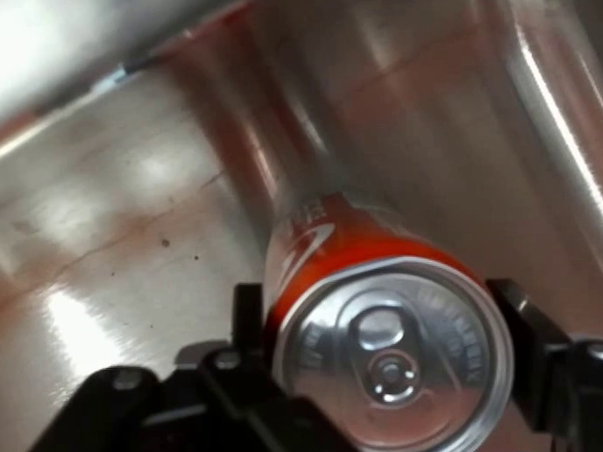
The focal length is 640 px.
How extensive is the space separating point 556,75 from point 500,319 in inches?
4.10

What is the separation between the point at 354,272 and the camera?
0.140 m

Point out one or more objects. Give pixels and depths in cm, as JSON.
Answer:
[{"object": "red can", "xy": [392, 359], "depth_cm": 14.4}]

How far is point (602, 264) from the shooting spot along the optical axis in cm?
22.6

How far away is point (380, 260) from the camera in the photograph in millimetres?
140

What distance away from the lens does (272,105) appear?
0.219 meters

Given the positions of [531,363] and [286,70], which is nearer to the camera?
[531,363]

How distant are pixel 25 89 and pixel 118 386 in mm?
59

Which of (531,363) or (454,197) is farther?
(454,197)

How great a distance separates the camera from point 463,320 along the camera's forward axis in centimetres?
14.2

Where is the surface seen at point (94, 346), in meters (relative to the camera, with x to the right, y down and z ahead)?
(-0.079, 0.046, 0.238)

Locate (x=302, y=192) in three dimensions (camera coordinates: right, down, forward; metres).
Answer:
(0.000, -0.012, 0.226)

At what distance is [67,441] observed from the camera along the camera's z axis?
0.097 meters

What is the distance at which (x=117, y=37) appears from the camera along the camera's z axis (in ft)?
0.395

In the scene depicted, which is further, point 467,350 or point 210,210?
point 210,210

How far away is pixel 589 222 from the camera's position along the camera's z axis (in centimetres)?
22.3

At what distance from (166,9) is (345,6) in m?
0.100

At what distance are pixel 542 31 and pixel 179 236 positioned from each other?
0.137 meters
